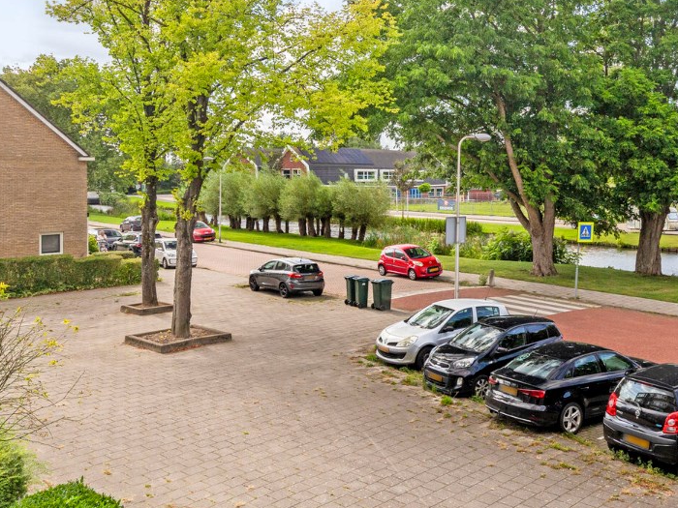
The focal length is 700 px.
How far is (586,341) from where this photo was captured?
18.4 m

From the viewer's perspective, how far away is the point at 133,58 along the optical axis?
17553mm

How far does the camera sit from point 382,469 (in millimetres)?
10111

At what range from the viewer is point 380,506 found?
29.2ft

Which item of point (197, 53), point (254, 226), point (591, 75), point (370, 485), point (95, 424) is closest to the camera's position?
point (370, 485)

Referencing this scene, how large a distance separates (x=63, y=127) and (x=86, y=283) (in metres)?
32.5

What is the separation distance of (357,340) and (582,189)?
40.0 feet

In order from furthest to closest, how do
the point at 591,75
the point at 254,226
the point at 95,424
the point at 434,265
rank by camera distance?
the point at 254,226
the point at 434,265
the point at 591,75
the point at 95,424

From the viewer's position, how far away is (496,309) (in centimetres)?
1658

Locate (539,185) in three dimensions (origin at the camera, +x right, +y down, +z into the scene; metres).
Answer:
(7.55, -2.59, 25.31)

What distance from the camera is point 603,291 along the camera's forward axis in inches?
994

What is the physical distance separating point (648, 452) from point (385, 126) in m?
17.1

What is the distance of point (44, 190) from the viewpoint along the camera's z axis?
31495 millimetres

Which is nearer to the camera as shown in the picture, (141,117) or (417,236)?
(141,117)

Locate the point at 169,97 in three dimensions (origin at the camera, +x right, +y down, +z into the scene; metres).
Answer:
(-3.73, -3.61, 16.70)

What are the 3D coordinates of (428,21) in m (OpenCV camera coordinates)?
(3.07, -7.76, 22.99)

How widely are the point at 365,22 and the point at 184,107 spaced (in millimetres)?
4768

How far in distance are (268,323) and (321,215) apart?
88.9 ft

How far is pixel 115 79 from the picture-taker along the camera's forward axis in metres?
18.6

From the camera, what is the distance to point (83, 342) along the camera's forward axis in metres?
19.3

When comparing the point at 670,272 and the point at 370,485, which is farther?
the point at 670,272

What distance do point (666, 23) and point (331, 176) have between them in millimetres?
54750

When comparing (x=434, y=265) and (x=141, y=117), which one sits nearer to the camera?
(x=141, y=117)
